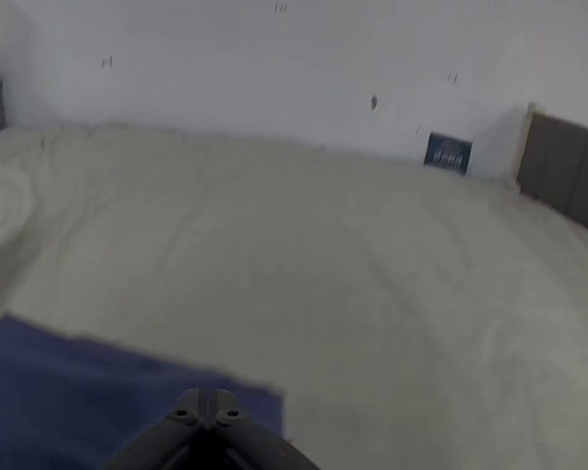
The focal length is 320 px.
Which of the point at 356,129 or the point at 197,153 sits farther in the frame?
the point at 356,129

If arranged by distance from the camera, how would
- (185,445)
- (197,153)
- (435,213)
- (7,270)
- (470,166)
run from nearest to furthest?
1. (185,445)
2. (7,270)
3. (435,213)
4. (197,153)
5. (470,166)

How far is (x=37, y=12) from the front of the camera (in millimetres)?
845

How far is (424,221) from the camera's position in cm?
54.4

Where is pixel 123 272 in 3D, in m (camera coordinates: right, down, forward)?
(-0.168, 0.037, 0.288)

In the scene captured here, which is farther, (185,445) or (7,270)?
(7,270)

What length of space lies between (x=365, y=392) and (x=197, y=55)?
1119 millimetres

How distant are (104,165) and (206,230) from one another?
0.35m

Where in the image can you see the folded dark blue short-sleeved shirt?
(44, 413)

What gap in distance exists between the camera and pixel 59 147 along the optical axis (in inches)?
26.38

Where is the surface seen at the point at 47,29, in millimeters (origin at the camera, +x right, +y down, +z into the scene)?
(-940, -887, 886)

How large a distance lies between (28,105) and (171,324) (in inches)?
57.60

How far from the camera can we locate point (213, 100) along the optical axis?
1.05 metres

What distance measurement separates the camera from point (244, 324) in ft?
0.87

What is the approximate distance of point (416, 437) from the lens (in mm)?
196

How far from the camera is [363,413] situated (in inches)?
8.23

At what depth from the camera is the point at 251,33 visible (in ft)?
3.12

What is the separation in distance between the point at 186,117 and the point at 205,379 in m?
1.06
